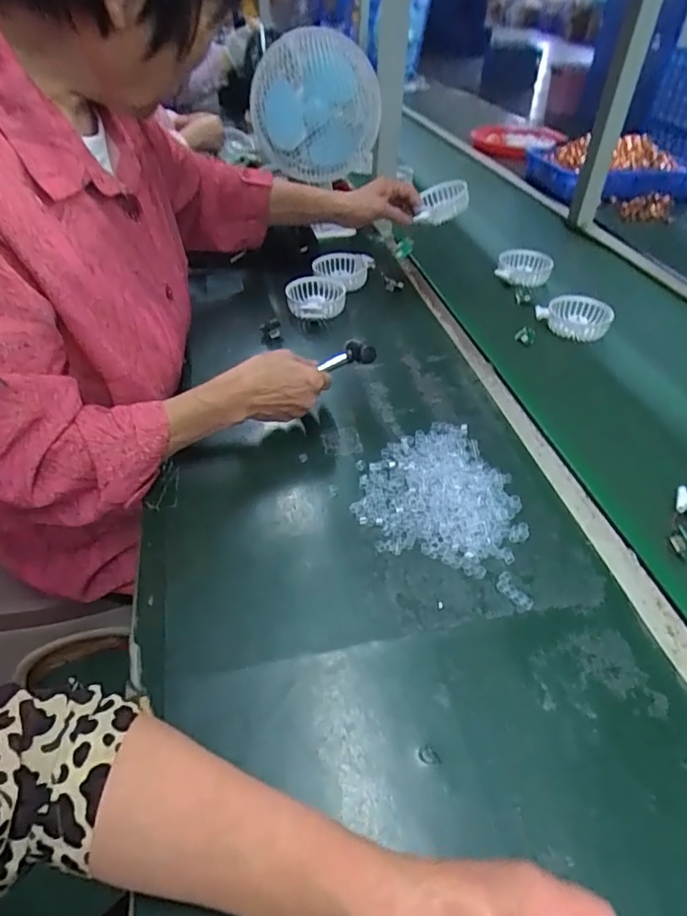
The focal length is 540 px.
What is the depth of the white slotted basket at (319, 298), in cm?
84.3
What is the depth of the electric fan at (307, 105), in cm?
98.4
